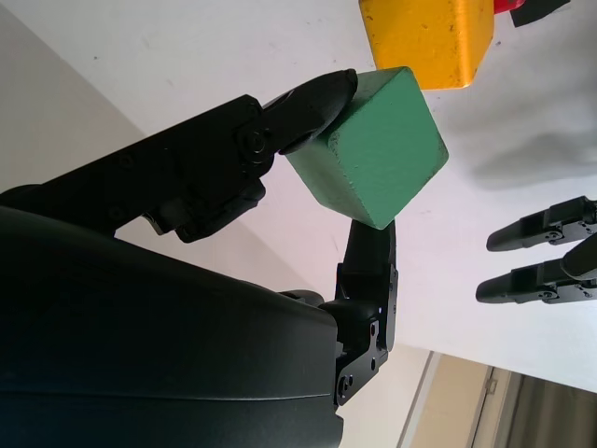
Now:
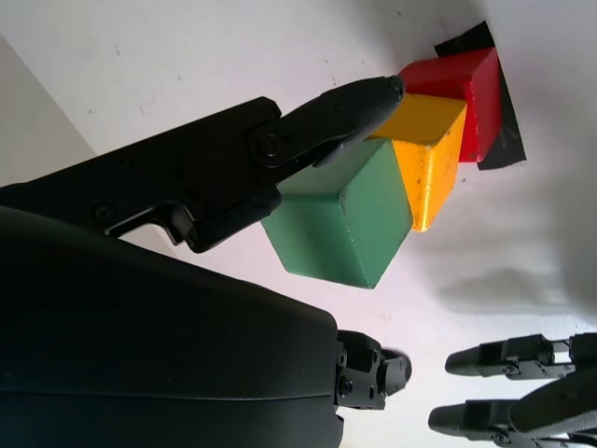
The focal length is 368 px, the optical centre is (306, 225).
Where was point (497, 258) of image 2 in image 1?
[536, 124]
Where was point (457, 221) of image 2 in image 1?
[491, 92]
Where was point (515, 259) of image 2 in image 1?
[555, 122]
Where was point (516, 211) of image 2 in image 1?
[556, 67]
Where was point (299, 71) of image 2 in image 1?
out of view
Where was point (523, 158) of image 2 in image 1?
[567, 0]
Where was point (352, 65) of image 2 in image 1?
out of view
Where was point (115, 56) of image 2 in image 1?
out of view
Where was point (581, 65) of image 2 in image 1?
out of view
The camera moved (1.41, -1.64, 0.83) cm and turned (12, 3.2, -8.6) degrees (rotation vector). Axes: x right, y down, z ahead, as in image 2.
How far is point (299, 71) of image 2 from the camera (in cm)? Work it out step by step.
Same point in image 1: out of view, so can't triangulate
Depth by eye ≈ 27.8 cm
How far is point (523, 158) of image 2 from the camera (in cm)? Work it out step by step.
Same point in image 1: (567, 0)
Lens distortion: small
Corrected for the turn = (567, 0) rotated by (-12, -3.2, 8.6) degrees = (539, 134)
Parallax in y = 134 − 158 = -24 px
Pixels from centre = 134 − 225 = -91 px
Depth = (focal length × move down − pixels from centre × move ahead) / parallax = (368 × (-1.64) − (-91) × 0.83) / (-24) = (-603.52 − (-75.53)) / (-24) = -527.99 / (-24) = 22.0 cm
